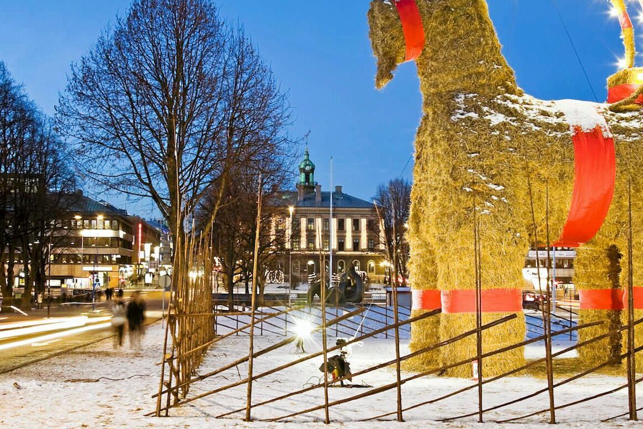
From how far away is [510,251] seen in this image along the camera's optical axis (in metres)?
10.1

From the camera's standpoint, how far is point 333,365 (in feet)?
33.6

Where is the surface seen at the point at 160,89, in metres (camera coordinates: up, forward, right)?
(3.33, 18.25, -4.28)

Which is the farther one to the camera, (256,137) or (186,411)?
(256,137)

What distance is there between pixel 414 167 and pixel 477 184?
4.43ft

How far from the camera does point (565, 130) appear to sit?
10.3m

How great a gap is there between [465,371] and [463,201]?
8.45ft

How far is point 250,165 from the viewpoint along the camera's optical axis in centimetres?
2021

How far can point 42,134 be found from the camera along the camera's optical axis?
3735 cm

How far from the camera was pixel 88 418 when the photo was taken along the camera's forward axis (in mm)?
8247

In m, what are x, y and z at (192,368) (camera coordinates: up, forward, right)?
(-2.60, 11.75, -2.18)

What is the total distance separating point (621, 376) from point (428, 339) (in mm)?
3128

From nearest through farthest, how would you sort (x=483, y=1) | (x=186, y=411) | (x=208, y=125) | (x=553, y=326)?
1. (x=186, y=411)
2. (x=483, y=1)
3. (x=208, y=125)
4. (x=553, y=326)

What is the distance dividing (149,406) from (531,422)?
4796 millimetres

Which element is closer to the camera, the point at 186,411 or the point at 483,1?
the point at 186,411

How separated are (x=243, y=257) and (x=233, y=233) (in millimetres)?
3995

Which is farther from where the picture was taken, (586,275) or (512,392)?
(586,275)

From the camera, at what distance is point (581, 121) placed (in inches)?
412

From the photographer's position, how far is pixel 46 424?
309 inches

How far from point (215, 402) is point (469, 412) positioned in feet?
11.1

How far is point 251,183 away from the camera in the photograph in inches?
1050

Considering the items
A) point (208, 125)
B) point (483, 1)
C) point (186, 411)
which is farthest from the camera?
point (208, 125)

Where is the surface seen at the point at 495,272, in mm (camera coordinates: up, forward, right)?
(-832, 10073, 2514)
